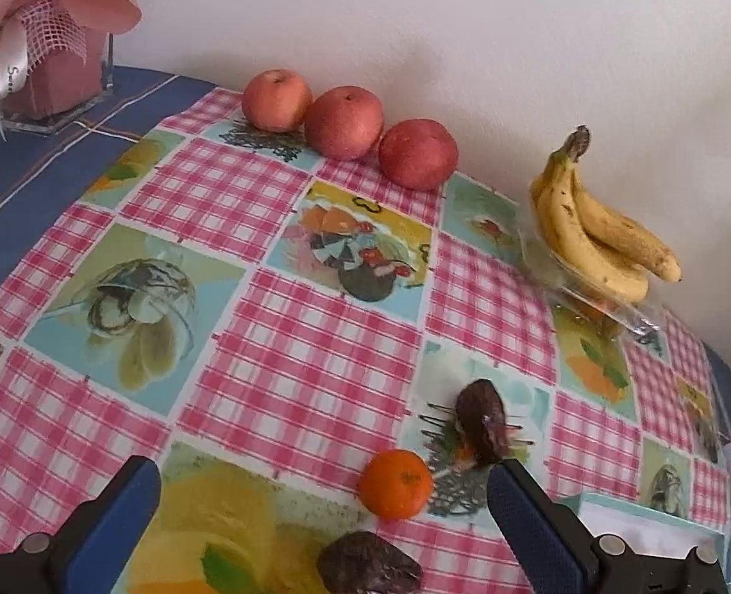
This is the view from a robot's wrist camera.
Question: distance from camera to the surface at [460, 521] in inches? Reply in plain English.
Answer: The estimated depth of the surface at [460, 521] from the camera is 8.1 inches.

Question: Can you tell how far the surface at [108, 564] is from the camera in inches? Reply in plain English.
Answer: Looking through the camera, the surface at [108, 564] is about 2.2 inches away.

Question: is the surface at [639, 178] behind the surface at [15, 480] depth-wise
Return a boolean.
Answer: True

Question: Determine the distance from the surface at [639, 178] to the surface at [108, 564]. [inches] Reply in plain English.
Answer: A straight line from the surface at [639, 178] to the surface at [108, 564] would be 21.6 inches long.

